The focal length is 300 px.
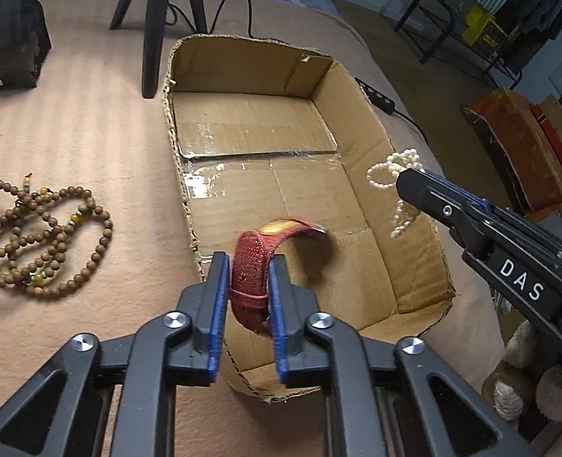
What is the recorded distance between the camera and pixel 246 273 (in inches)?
4.80

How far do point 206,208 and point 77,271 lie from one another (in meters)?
0.104

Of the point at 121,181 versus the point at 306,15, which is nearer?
the point at 121,181

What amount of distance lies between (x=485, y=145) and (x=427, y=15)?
82.4 cm

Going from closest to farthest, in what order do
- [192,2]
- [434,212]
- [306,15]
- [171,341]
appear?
[171,341] < [434,212] < [192,2] < [306,15]

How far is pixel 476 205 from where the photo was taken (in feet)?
0.423

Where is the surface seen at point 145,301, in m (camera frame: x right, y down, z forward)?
(-0.086, 0.050, 0.177)

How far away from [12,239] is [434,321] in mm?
293

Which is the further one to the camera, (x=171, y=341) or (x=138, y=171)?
(x=138, y=171)

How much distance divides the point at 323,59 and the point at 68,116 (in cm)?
24.8

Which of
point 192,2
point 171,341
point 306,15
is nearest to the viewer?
point 171,341

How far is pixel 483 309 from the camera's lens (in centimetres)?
31.3

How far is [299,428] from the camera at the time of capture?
183 mm

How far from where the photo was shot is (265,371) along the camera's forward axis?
0.177 meters

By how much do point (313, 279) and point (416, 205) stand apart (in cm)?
9.9

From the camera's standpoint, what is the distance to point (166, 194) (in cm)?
21.1

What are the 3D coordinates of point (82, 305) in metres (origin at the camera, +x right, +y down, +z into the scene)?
(-0.123, 0.054, 0.158)

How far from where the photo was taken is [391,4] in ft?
5.044

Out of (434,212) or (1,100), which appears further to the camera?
(1,100)

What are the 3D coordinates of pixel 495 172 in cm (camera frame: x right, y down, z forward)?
(110.8, -23.3, 124.1)

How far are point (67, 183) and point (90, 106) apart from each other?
8.1cm

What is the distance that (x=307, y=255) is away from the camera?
0.760 ft

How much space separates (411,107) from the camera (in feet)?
3.638
